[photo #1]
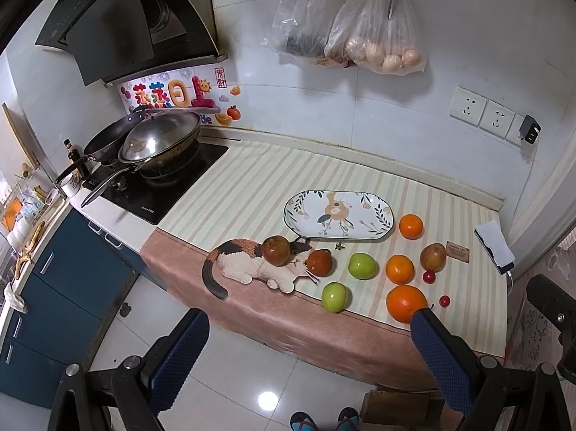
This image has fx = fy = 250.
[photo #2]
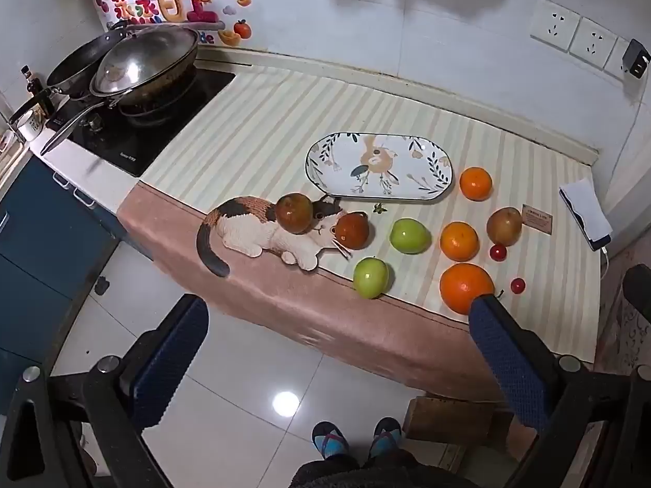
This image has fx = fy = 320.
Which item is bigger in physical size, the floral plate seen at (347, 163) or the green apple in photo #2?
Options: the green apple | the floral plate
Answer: the floral plate
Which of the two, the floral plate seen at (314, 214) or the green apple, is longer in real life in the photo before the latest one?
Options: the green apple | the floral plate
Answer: the floral plate
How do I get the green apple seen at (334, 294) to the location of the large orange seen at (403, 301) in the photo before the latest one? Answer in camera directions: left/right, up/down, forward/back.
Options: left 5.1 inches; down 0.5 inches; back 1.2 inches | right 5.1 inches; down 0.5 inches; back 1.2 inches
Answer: right 5.1 inches; down 0.5 inches; back 1.2 inches
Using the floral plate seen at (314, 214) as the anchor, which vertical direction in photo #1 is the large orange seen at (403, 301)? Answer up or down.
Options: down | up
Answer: down
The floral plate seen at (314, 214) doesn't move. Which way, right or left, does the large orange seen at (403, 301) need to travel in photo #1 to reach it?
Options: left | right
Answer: left
